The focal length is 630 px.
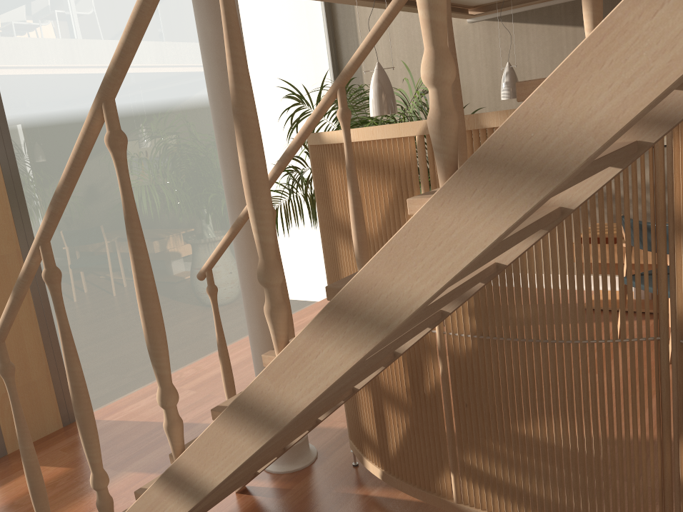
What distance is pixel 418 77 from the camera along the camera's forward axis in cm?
591

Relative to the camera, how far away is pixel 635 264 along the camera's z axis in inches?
78.6

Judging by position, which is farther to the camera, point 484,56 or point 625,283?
point 484,56

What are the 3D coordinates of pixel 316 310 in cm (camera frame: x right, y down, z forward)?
(-23, 51, 591)

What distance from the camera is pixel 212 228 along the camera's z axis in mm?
5094

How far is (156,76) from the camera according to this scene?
4.64 metres

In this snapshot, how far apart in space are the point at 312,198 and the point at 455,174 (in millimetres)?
3767

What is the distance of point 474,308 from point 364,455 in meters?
1.07

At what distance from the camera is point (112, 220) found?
4360 mm

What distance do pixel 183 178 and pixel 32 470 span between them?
300 cm

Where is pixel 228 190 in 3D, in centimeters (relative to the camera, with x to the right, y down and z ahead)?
(-52, -31, 296)

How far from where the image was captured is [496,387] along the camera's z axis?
2.27 metres

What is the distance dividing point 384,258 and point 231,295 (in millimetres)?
4315

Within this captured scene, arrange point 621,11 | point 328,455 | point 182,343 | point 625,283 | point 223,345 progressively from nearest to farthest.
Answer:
point 621,11 → point 223,345 → point 328,455 → point 625,283 → point 182,343

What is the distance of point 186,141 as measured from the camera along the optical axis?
4.86 meters

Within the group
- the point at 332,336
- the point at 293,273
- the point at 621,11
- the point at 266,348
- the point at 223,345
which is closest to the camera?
the point at 621,11

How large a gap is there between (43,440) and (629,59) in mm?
4063

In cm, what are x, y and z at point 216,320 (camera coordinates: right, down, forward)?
(-56, 29, 286)

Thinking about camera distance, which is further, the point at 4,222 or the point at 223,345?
the point at 4,222

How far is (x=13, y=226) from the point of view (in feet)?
12.5

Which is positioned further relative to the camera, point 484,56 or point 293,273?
point 293,273

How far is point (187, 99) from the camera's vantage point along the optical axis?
487 cm

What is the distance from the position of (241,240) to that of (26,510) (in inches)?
68.3
